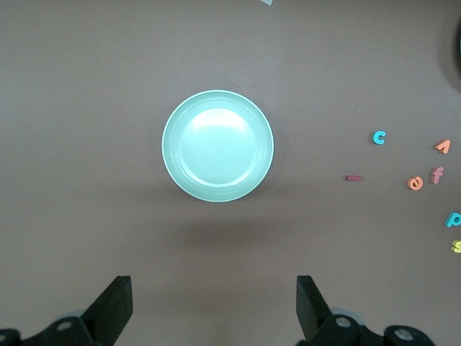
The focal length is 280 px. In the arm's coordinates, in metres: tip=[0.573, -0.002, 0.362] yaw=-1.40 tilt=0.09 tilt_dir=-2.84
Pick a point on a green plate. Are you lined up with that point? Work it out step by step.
Green plate: at (217, 140)
Spot straight below the gripper: (224, 174)
Gap right in the picture ≈ -0.012 m
Gap up in the picture ≈ 0.063 m
Picture right, in the arm's axes = (cos(yaw), sin(yaw)) = (cos(-1.40), sin(-1.40)) = (0.170, -0.985)
Picture up, in the arm's axes = (-sin(yaw), cos(yaw)) = (0.985, 0.170)
Move = gap right × picture right + gap up × picture up = -0.012 × (0.170, -0.985) + 0.063 × (0.985, 0.170) = (0.060, 0.023) m
Target = tip + move = (0.573, -0.002) + (0.060, 0.023) = (0.633, 0.021) m
Distance to move = √(0.060² + 0.023²) = 0.064 m
Lined up (within 0.02 m)? 0.064 ≥ 0.02, so no
